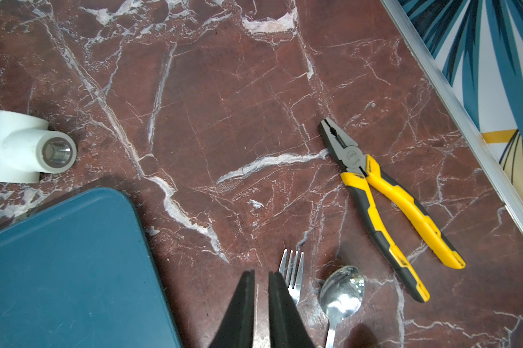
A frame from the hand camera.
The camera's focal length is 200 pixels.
(1) Give me the fingertip distance to the large steel spoon located at (341, 294). Report lengths in inches.
Solution: From the fingertips, the distance to the large steel spoon located at (341, 294) comes to 4.5 inches.
